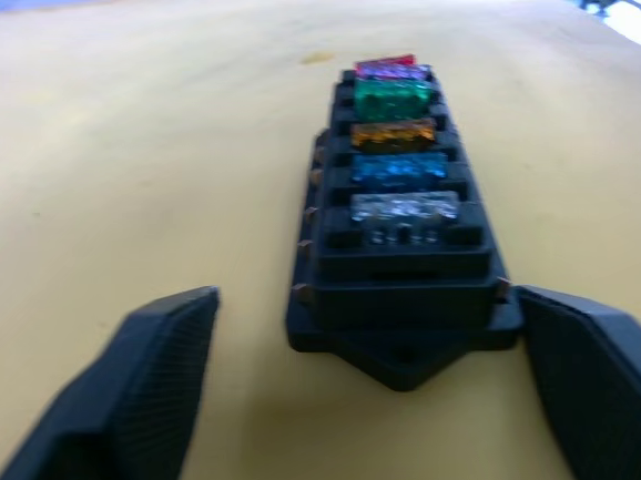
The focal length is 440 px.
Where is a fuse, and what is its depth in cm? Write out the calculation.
Position in the image: (406, 135)
Endpoints: (351, 140), (434, 133)
Apparent span = sqrt((434 - 351)^2 + (140 - 133)^2) = 83 px
Real span: about 2.4 cm
Distance = focal length * real span / apparent span = 440 * 2.4 / 83 = 12.7 cm
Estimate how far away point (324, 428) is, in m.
0.088
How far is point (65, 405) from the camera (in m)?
0.059
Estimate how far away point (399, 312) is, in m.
0.091
